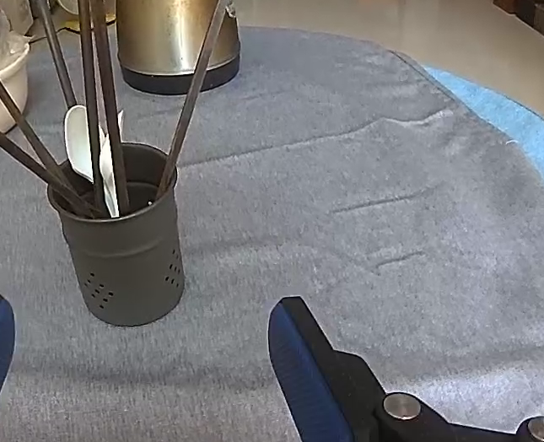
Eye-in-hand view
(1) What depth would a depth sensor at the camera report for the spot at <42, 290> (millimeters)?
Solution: about 355 mm
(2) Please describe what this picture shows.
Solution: The picture shows a table covered with a grey cloth, on which stand a dark container holding chopsticks and white utensils and, behind it, a metallic vessel, with parts of a gripper visible in the foreground.
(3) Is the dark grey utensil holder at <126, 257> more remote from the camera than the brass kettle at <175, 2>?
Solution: nope
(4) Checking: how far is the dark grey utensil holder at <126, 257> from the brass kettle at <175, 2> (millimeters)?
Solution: about 352 mm
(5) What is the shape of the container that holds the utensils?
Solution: The container is roughly cylindrical.
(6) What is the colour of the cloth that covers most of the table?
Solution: The cloth is grey.
